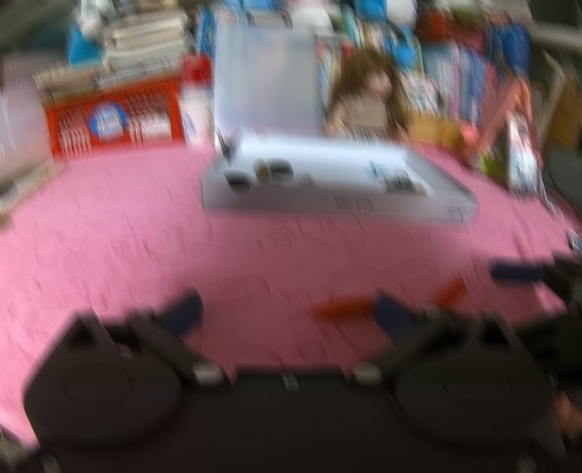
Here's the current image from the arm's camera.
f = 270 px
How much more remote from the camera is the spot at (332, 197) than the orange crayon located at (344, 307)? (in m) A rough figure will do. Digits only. 0.10
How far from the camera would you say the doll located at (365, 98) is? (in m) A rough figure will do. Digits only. 0.50
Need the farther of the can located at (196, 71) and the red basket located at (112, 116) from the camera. red basket
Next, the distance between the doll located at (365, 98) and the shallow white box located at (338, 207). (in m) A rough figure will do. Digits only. 0.36
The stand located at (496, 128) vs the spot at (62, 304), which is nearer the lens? spot at (62, 304)
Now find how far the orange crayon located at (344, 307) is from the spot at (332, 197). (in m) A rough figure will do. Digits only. 0.12
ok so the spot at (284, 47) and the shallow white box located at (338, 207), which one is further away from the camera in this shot spot at (284, 47)
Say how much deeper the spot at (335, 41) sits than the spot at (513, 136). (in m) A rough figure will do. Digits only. 0.12
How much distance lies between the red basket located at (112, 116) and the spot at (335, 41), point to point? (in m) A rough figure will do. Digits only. 0.53
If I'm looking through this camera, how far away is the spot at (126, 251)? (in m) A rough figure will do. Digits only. 0.20
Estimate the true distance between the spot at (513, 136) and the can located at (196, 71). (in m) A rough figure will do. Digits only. 0.63
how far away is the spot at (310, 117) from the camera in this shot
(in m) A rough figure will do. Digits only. 0.52
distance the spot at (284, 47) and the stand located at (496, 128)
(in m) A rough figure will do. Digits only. 0.48
